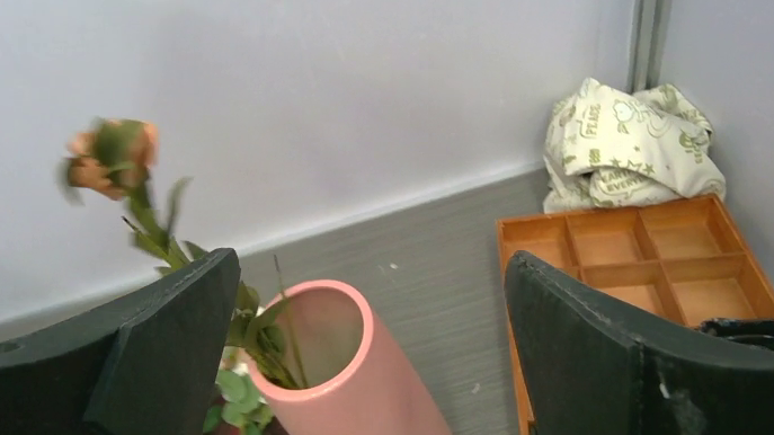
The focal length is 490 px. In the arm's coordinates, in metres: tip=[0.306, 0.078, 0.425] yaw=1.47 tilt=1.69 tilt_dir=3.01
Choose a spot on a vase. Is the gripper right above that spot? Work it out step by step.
Vase: pixel (364, 420)
Going straight down, the gripper lands: below the picture
Error right in the picture ≈ -0.056 m
Error up in the picture ≈ 0.036 m
Picture right, in the arm's axes = (cos(yaw), sin(yaw)) = (cos(1.47), sin(1.47)) = (0.101, 0.995)
Picture up, in the arm's axes = (-sin(yaw), cos(yaw)) = (-0.995, 0.101)
Move = error right * picture right + error up * picture up = -0.056 * (0.101, 0.995) + 0.036 * (-0.995, 0.101) = (-0.041, -0.052) m
Target = tip + move = (0.306, 0.078) + (-0.041, -0.052) = (0.265, 0.026) m
Distance to move = sqrt((-0.041)^2 + (-0.052)^2) = 0.066 m
Lined up (within 0.02 m)? 0.066 >= 0.02, so no
